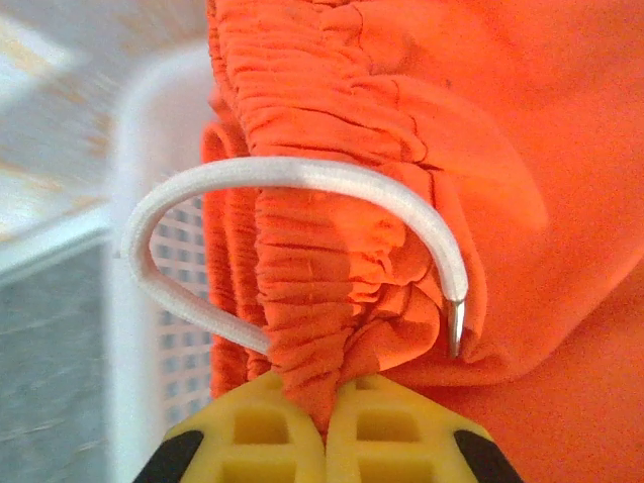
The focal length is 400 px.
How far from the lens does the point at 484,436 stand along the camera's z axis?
0.204 ft

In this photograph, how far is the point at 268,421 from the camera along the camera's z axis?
0.071 m

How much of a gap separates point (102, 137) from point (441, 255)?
0.259m

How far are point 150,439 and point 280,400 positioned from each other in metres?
0.115

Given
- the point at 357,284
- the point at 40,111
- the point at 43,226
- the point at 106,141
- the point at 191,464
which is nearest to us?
the point at 191,464

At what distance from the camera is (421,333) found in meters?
0.086

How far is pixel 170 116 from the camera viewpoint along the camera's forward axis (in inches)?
7.44

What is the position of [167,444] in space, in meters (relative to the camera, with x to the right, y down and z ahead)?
(-0.024, 0.031, 0.061)

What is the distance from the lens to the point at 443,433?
6.2cm

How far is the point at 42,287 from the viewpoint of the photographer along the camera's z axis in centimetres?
29.4

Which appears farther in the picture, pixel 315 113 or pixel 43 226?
pixel 43 226

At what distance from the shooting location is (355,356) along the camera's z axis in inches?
3.09

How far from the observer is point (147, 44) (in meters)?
0.209

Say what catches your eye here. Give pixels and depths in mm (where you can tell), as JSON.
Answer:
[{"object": "white basket wall", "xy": [148, 305]}, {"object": "orange shorts", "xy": [343, 231], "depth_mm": 75}]

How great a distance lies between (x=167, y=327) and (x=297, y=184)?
0.134 meters

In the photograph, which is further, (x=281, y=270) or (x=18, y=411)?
(x=18, y=411)

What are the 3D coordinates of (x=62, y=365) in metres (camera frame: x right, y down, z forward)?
(-0.183, 0.087, 0.279)
